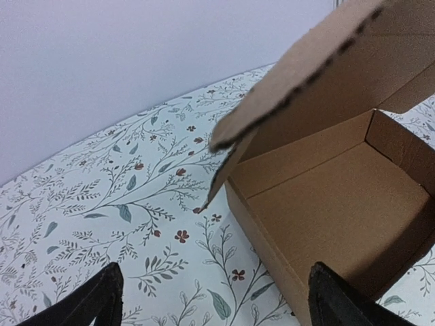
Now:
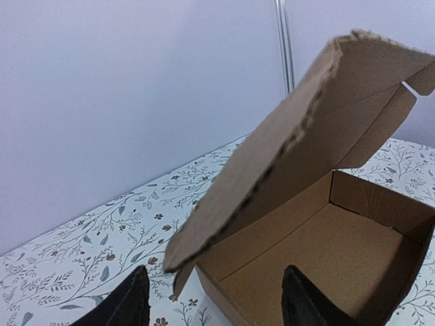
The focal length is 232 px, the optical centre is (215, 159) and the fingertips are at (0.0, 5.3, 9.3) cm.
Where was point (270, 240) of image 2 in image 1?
[302, 166]
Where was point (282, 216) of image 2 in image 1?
[317, 144]
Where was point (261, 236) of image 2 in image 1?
[294, 160]
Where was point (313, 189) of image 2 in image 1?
[351, 124]
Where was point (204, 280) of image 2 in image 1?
[231, 196]
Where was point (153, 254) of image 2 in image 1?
[182, 165]
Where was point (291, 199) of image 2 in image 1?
[329, 128]
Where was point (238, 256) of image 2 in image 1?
[269, 176]
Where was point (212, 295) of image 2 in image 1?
[237, 213]
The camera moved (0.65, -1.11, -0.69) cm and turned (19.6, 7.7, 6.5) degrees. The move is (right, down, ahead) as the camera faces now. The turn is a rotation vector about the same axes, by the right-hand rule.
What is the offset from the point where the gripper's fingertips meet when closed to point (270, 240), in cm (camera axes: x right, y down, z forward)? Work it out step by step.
Match in image 1: (302, 166)
Lens distortion: small
Without the rotation = (302, 166) rotated by (-19.6, -7.7, -6.5) degrees = (277, 239)
Shift in x = 277 - 270 = 7 px, too small to triangulate
Depth by eye ≈ 29.2 cm
Right of the camera ≈ 7.5 cm
Down from the camera ≈ 10.9 cm
From the fingertips = (right, down, depth) - fingertips = (7.5, 10.9, 29.2) - (0.0, 5.3, 9.3) = (7.5, 5.6, 19.9) cm
If I closed now, would that point be between the fingertips? no
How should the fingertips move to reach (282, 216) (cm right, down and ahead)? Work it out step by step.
Match in image 1: (317, 144)
Lens distortion: small
Without the rotation = (317, 144) rotated by (-19.6, -7.7, -6.5) degrees = (286, 214)
Shift in x = 286 - 282 = 4 px, too small to triangulate
Depth by eye ≈ 29.3 cm
Right of the camera ≈ 8.9 cm
Down from the camera ≈ 7.6 cm
From the fingertips = (right, down, depth) - fingertips = (8.9, 7.6, 29.3) - (0.0, 5.3, 9.3) = (8.9, 2.3, 20.0) cm
If I closed now, would that point be between the fingertips? no
